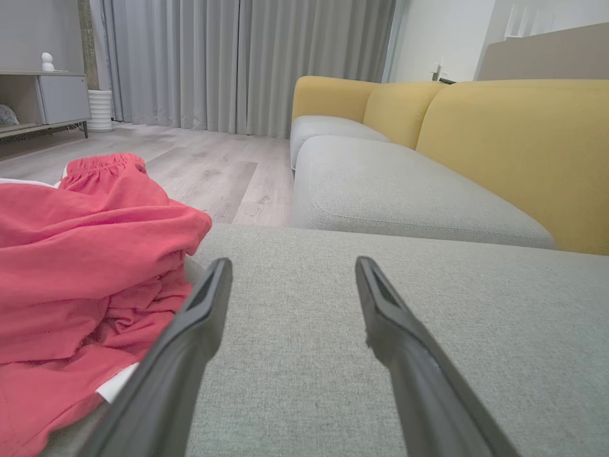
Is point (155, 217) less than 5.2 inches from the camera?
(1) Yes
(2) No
2
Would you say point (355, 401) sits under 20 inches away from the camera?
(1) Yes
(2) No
1
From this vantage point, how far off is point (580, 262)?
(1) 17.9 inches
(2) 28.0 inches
1
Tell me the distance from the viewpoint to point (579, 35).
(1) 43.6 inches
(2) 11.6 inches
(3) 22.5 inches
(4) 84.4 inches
1
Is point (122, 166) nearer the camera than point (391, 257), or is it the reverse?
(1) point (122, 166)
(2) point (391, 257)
1
